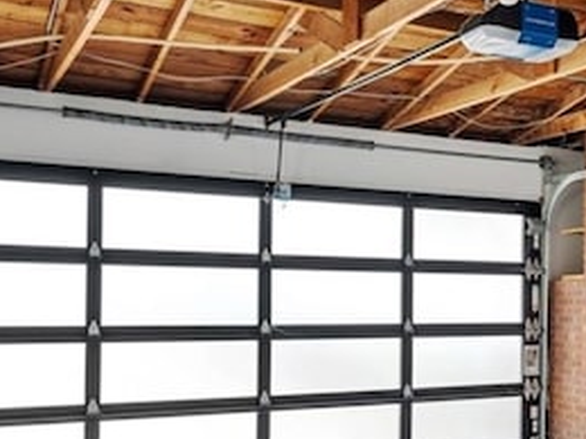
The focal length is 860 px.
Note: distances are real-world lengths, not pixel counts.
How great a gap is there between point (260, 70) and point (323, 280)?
69.9 inches

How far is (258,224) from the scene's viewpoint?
6.83m

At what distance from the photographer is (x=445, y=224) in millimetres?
7513

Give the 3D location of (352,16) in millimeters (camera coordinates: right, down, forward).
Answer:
(338, -1100, 4815)

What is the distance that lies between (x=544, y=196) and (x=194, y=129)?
10.7 ft

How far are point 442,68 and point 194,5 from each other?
6.20ft

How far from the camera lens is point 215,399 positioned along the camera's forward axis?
6592 millimetres

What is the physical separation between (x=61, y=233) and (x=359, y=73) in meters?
2.37

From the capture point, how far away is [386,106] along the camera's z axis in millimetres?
7262

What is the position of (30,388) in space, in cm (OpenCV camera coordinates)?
(-177, 117, 612)

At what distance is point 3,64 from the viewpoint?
617cm

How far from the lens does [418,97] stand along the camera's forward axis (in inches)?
272

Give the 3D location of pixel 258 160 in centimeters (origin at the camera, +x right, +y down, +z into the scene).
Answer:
(-25, -45, 687)

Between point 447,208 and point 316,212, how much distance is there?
1.23 meters

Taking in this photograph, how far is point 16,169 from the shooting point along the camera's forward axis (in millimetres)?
6166

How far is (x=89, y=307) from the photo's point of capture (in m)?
6.28

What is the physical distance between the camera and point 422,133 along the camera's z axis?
7645 mm

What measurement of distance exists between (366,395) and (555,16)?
14.0 feet
